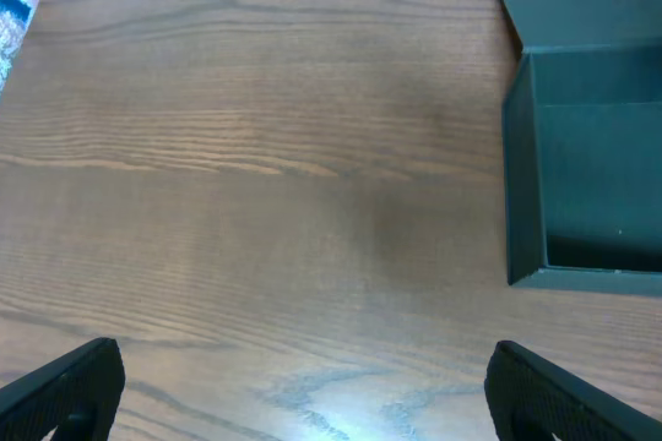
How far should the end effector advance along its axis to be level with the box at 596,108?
31 centimeters
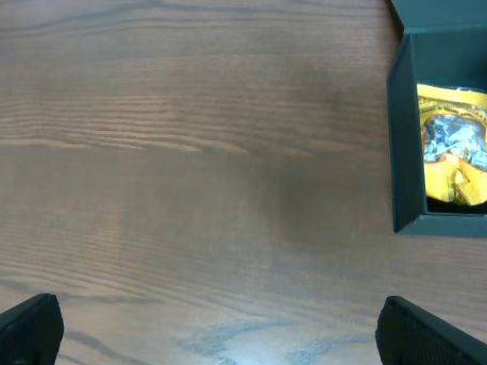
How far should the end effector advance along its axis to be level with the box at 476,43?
29 centimeters
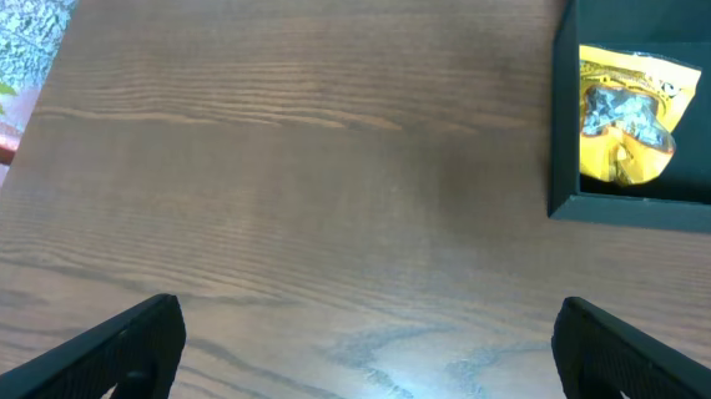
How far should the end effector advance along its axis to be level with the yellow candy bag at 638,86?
26 centimeters
